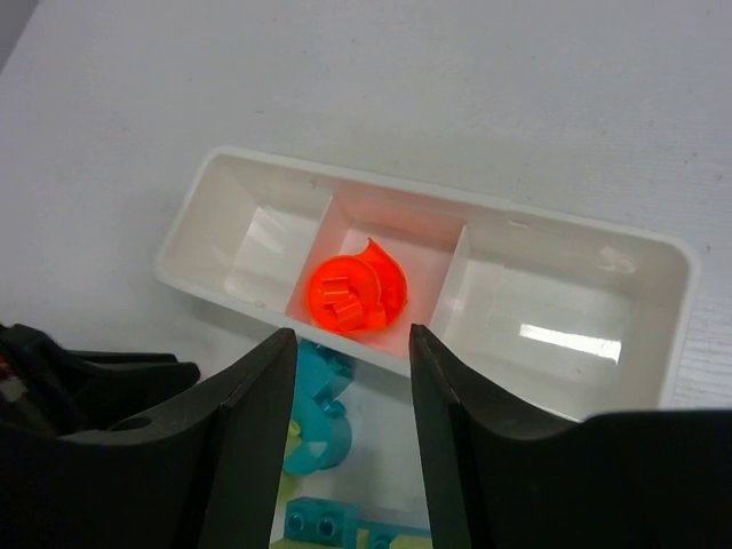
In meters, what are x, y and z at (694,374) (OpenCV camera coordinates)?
(0.167, 0.050, 0.229)

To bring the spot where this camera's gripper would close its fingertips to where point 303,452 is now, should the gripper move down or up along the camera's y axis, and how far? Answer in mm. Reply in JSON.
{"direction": "down", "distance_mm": 76}

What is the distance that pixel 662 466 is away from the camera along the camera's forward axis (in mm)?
31

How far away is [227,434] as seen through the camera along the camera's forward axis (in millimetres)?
71

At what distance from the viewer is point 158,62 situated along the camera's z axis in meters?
0.45

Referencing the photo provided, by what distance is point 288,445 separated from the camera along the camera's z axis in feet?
0.81

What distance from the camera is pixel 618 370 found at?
0.24 m

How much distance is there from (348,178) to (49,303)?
1.012ft

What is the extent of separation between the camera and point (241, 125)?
38.3 cm

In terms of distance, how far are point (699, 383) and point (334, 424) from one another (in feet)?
0.63

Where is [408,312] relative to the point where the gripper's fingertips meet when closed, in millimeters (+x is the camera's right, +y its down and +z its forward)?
(31, 3, 133)

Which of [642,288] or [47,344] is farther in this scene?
[642,288]

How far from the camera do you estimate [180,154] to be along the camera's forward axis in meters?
0.40

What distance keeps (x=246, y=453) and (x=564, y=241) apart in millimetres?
199

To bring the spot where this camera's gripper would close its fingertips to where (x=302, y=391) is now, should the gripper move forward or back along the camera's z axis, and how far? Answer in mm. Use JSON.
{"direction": "forward", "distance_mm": 110}

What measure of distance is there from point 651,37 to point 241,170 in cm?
28.4

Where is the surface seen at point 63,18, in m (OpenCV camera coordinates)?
(-0.361, -0.307, 0.529)

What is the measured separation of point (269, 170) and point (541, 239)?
17.0 centimetres

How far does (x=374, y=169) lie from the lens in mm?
328

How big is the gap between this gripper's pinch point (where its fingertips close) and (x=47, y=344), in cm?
13.5

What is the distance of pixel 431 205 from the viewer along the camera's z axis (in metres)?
0.25

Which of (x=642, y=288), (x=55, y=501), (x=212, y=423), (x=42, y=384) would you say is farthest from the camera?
(x=642, y=288)

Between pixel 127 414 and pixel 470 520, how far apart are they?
0.23 meters

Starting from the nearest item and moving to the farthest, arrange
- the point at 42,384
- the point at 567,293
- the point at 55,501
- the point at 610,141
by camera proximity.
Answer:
1. the point at 55,501
2. the point at 42,384
3. the point at 567,293
4. the point at 610,141

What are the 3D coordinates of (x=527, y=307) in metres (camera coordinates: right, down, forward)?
(0.093, 0.017, 0.263)

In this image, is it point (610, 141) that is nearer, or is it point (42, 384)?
point (42, 384)

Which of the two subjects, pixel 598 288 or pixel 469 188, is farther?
pixel 469 188
